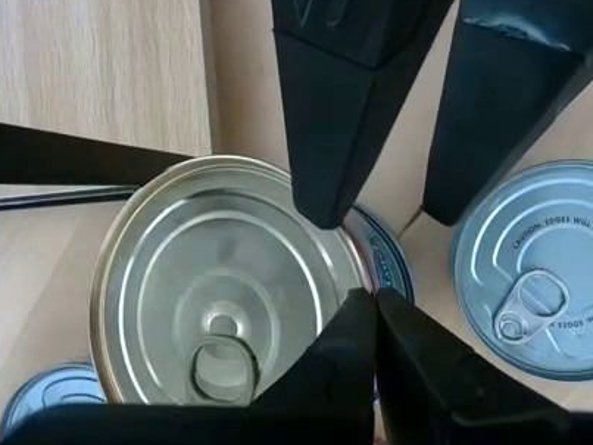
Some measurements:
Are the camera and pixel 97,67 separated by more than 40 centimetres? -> No
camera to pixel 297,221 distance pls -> About 11.1 centimetres
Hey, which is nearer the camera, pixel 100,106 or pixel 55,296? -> Pixel 100,106
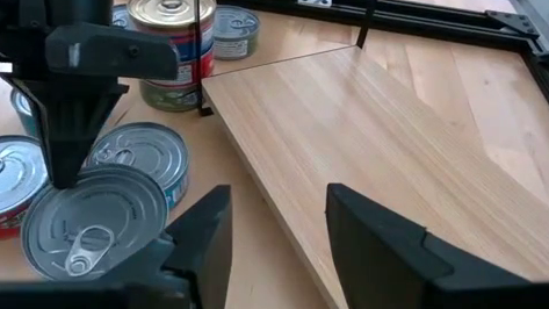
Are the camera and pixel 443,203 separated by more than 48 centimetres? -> No
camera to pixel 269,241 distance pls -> About 31.1 centimetres
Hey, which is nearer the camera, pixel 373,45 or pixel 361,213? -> Pixel 361,213
